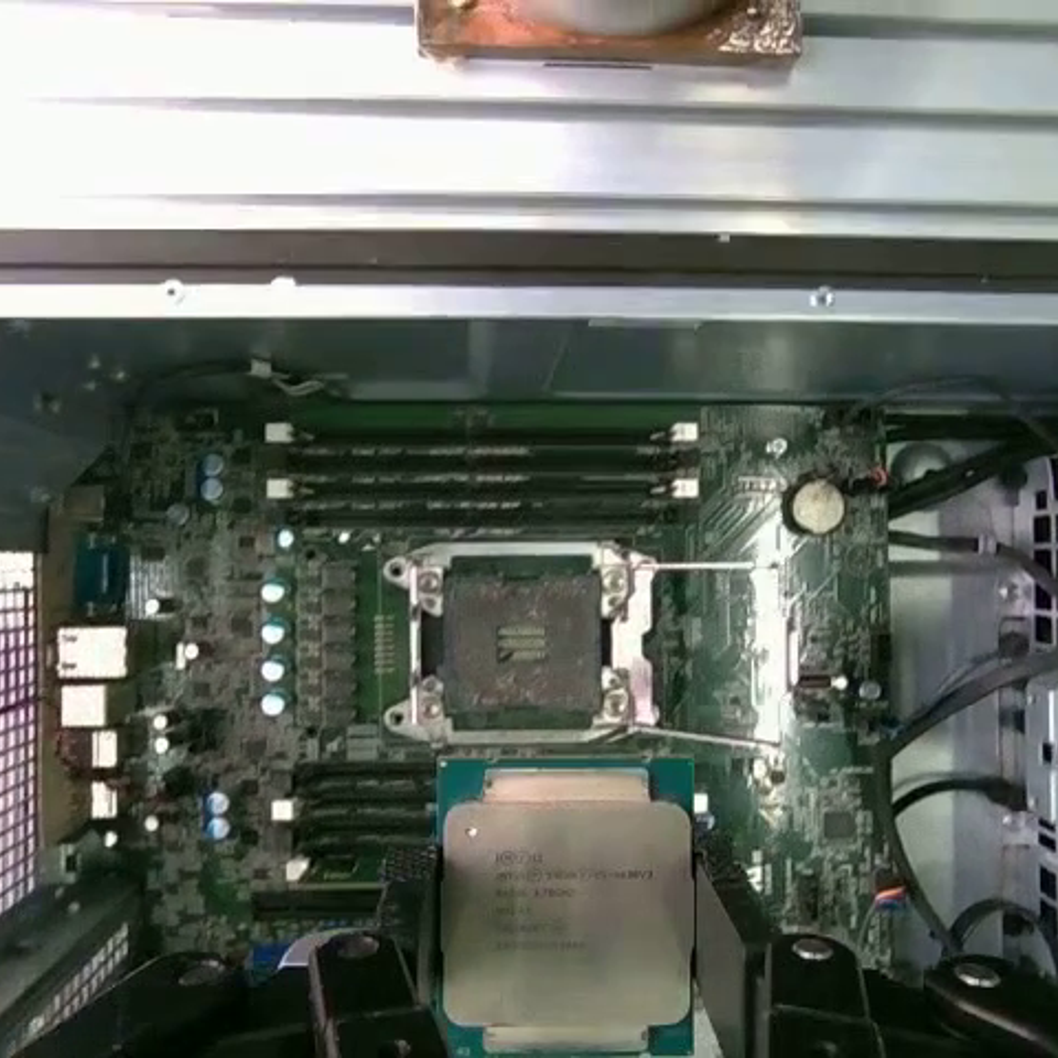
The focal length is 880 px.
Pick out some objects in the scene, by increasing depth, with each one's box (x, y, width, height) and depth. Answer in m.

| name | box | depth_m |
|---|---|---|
| metal CPU socket | [441, 767, 253, 284] | 0.148 |
| black cable | [871, 743, 90, 211] | 0.325 |
| green computer motherboard | [121, 399, 767, 566] | 0.326 |
| black cable | [893, 774, 132, 42] | 0.346 |

